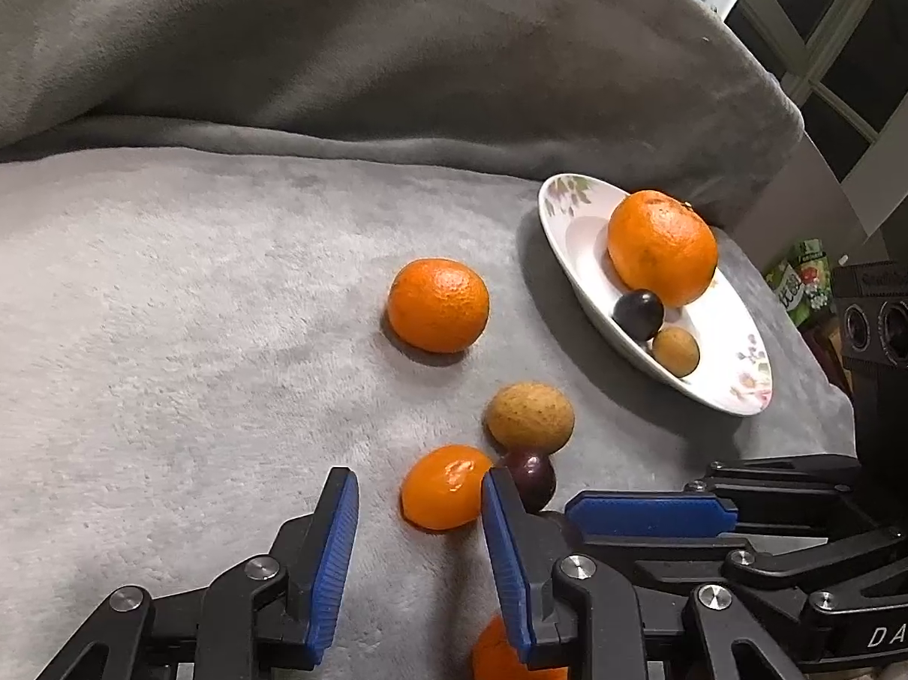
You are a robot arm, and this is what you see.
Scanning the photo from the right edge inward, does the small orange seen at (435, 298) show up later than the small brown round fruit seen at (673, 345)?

Yes.

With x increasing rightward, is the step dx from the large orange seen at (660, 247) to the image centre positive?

No.

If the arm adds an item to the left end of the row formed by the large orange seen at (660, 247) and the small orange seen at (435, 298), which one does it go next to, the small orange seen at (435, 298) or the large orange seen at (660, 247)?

The small orange.

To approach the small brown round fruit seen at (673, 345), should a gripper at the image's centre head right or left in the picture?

Right.

